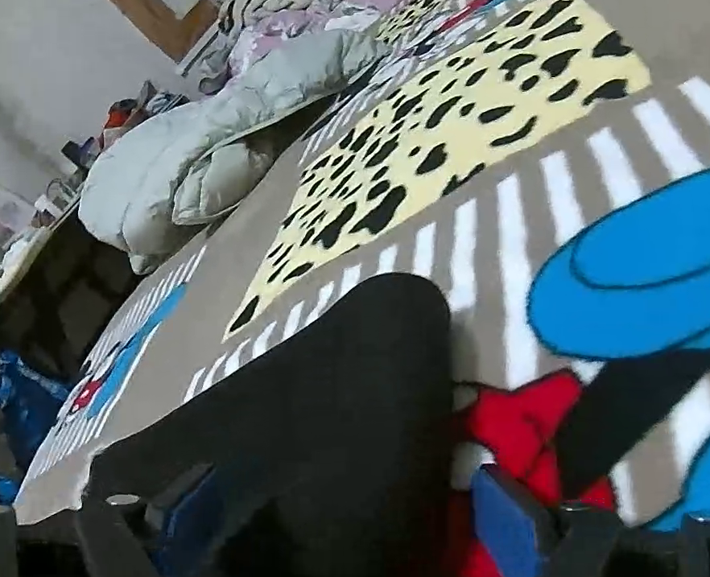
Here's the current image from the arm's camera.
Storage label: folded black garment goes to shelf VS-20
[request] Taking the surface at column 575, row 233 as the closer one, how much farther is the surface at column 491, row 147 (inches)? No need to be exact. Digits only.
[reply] 4
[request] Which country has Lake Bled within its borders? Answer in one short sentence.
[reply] Lake Bled is in Slovenia.
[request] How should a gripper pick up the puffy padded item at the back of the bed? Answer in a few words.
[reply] Pinch a thick fold and lift slowly.
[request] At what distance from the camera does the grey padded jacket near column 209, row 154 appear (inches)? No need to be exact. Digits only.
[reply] 29
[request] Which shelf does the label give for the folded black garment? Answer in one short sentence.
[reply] The label gives shelf VS-20.
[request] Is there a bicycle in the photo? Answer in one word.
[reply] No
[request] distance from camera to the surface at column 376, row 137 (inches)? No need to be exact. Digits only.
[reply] 19
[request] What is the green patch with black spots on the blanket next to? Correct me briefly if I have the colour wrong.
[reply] The patch is yellow, beside striped bands.
